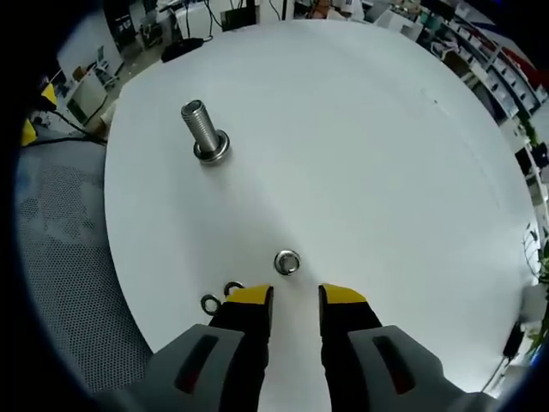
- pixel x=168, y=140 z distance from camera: 6.9 inches.
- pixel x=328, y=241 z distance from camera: 5.8 inches.
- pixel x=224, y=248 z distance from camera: 5.6 inches.
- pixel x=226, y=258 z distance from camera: 5.5 inches.
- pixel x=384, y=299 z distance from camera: 5.2 inches.
